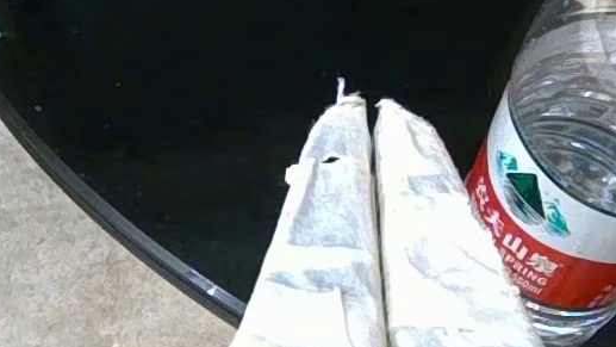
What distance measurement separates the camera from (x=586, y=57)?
0.571 ft

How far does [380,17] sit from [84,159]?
0.16 m

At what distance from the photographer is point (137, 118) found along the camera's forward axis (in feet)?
1.11

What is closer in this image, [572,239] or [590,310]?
[572,239]

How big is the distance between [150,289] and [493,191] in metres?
0.59

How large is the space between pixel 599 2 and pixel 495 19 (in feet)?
0.72

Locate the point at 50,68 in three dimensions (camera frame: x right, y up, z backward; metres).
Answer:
(-0.119, 0.048, -0.352)

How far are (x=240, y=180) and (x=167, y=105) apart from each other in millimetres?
51

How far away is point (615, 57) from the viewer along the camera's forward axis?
168mm

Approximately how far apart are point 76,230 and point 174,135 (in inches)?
19.32

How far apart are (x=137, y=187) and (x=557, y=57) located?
0.633ft

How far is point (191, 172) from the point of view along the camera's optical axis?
0.33m

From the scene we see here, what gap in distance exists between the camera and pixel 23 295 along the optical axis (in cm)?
74.8

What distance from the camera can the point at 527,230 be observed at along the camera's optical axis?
212mm

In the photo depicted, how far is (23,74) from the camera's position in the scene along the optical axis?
0.35 meters

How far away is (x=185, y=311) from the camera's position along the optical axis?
0.75m

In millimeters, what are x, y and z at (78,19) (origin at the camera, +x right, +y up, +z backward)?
(-111, 74, -368)

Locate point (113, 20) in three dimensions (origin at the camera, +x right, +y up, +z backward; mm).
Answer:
(-94, 73, -369)

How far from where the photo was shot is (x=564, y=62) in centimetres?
18.1
